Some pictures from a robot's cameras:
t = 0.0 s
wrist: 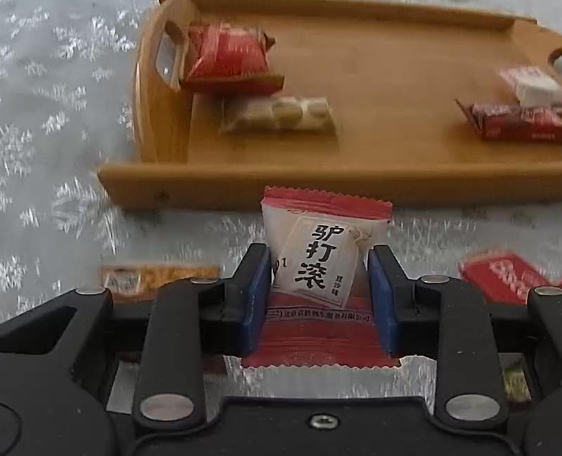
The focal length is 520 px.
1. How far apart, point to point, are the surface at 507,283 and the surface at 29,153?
It comes to 0.265 metres.
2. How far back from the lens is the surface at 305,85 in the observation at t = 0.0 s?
I'd say 0.355 metres.
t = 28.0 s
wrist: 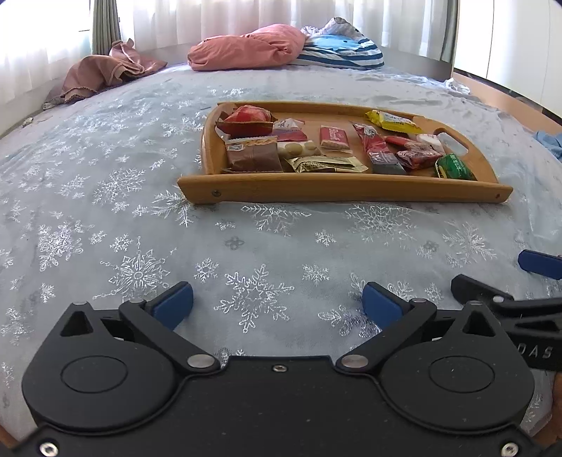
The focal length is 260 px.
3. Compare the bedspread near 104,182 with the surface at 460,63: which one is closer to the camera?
It's the bedspread near 104,182.
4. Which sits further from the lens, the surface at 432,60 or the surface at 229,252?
The surface at 432,60 is further.
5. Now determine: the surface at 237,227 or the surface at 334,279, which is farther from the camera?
The surface at 237,227, by depth.
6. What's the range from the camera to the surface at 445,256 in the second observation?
Looks like 0.176 metres.
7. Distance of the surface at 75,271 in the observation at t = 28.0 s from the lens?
Depth: 0.145 metres.
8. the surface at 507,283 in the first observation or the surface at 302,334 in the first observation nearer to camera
The surface at 302,334 in the first observation is closest.
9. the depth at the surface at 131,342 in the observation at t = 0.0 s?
Maybe 0.098 metres.
